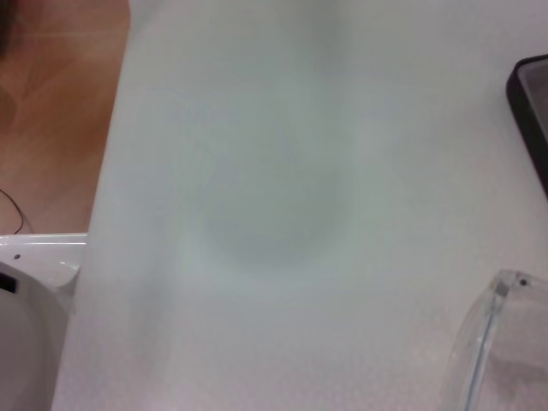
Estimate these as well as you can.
Q: What's the camera depth reading for the point at (60, 38)?
[A] 125cm
[B] 184cm
A: [A]
Q: The point at (231, 152) or the point at (23, 214), which one's closer?
[A] the point at (231, 152)
[B] the point at (23, 214)
A: [A]
Q: Say how far the point at (535, 217) is from the point at (87, 144).
[A] 70cm
[B] 105cm
A: [B]
Q: Which is nearer to us in this shot, the point at (535, 217) or the point at (87, 144)?
[A] the point at (535, 217)
[B] the point at (87, 144)
A: [A]
Q: Where along the depth axis is the point at (163, 94), counting from the camera?
[A] 27cm
[B] 6cm
[C] 13cm
[D] 59cm
A: [A]
Q: Need depth of the point at (425, 59) from the camera.
[A] 27cm
[B] 51cm
A: [A]
Q: Checking: how far is the point at (231, 152) from the point at (60, 38)?
[A] 117cm
[B] 61cm
A: [A]
